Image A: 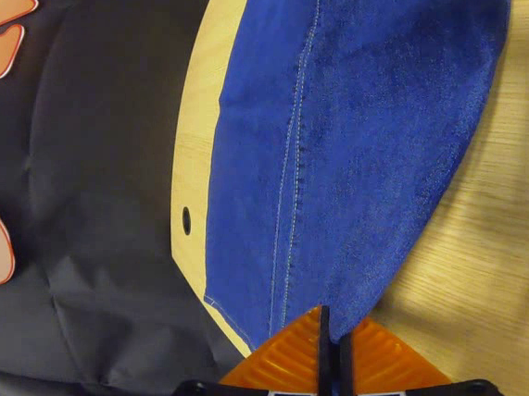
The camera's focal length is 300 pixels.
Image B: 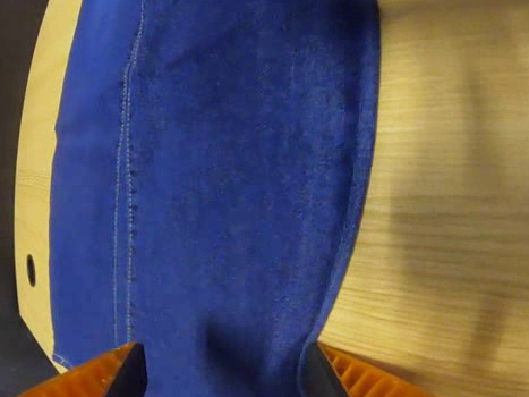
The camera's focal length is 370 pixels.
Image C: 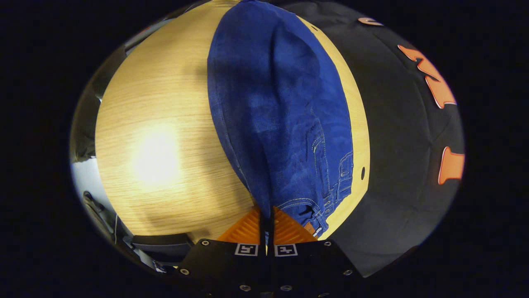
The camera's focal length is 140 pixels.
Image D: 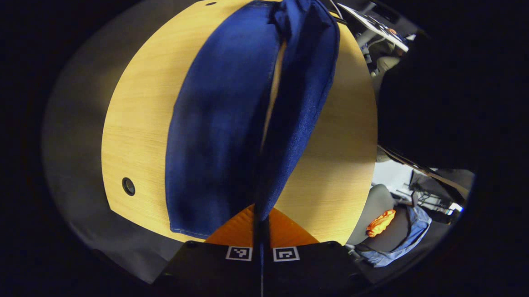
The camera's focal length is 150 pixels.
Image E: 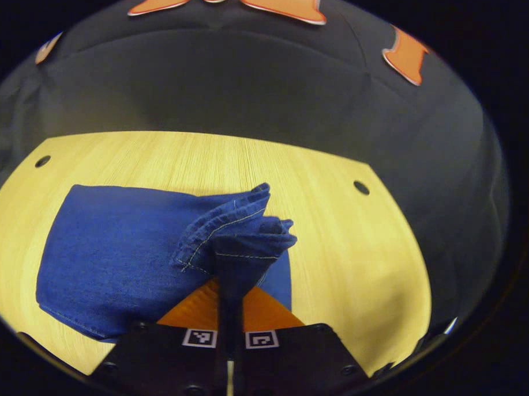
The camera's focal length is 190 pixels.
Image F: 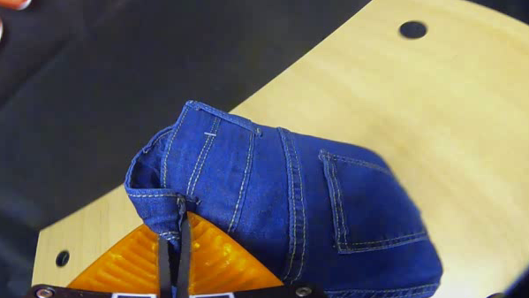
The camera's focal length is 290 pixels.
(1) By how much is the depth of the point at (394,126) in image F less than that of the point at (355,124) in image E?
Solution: 0.120 meters
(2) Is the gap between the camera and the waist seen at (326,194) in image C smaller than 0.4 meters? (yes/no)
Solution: yes
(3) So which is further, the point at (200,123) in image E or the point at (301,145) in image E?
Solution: the point at (301,145) in image E
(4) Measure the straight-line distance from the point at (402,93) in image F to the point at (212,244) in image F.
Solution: roughly 0.310 meters
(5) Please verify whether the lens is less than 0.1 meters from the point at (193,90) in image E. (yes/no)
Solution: no
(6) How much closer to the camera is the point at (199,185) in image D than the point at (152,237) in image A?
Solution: 0.494 meters
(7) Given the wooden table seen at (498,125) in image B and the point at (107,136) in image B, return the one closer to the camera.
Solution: the wooden table seen at (498,125) in image B
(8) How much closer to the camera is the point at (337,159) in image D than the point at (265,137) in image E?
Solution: 0.164 meters
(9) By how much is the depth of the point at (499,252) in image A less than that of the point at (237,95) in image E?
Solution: 0.241 meters
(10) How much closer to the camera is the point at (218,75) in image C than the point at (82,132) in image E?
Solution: 0.184 meters
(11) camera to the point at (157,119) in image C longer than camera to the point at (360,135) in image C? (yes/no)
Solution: no
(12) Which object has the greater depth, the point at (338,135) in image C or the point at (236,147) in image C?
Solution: the point at (338,135) in image C
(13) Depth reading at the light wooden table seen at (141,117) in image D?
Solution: roughly 0.258 meters
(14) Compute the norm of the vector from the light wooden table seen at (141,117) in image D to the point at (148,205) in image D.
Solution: roughly 0.252 meters
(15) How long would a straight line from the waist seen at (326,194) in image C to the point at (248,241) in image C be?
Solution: roughly 0.165 meters
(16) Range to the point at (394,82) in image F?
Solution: roughly 0.333 meters
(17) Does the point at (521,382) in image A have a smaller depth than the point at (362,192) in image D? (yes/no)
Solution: yes
